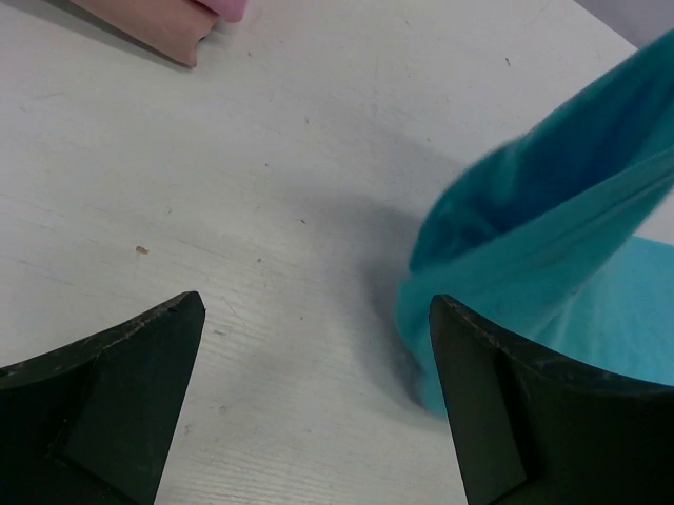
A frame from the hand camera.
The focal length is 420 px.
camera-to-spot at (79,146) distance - 245 millimetres.
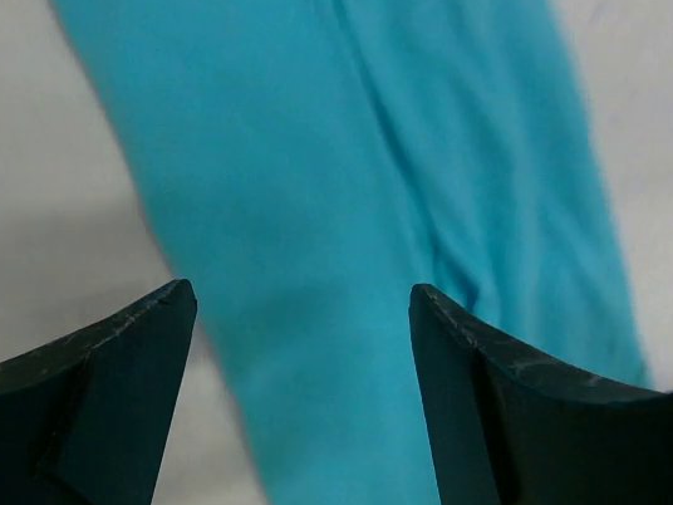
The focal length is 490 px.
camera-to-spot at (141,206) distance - 180 millimetres.
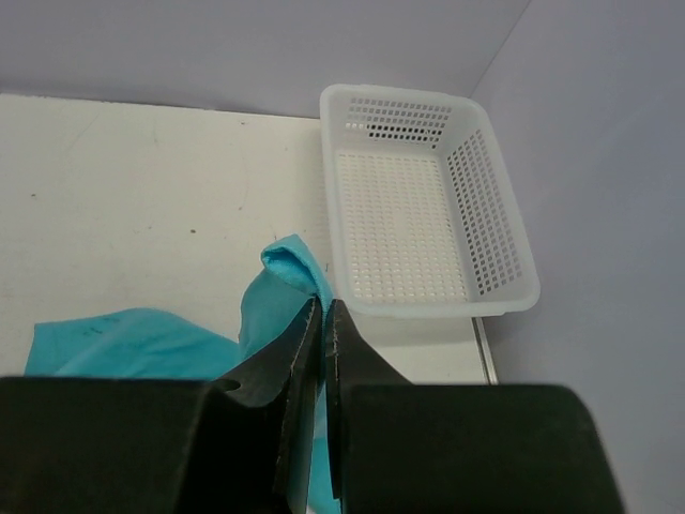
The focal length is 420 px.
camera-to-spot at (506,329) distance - 610 millimetres.
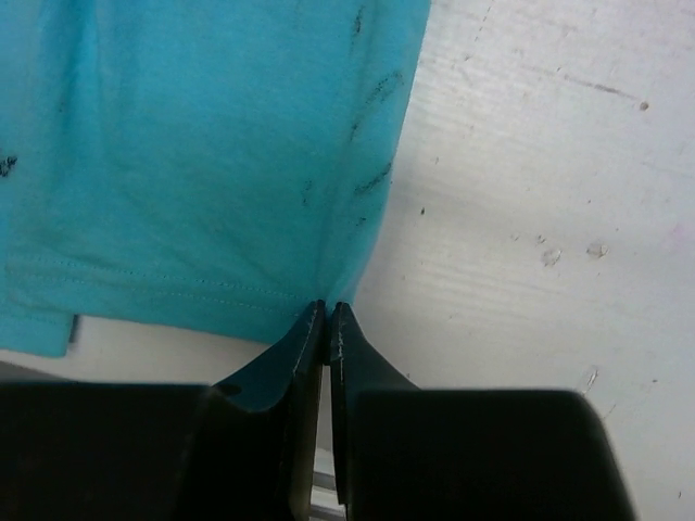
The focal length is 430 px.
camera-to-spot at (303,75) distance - 134 millimetres.
